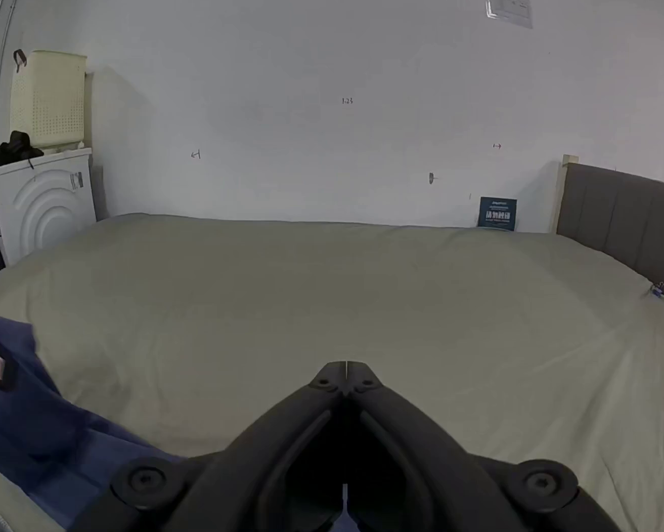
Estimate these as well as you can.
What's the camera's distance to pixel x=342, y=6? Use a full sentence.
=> The picture puts pixel x=342, y=6 at a depth of 0.786 m.
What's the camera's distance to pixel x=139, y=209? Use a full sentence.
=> The picture puts pixel x=139, y=209 at a depth of 1.200 m.
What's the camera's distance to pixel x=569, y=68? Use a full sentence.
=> The picture puts pixel x=569, y=68 at a depth of 0.748 m.
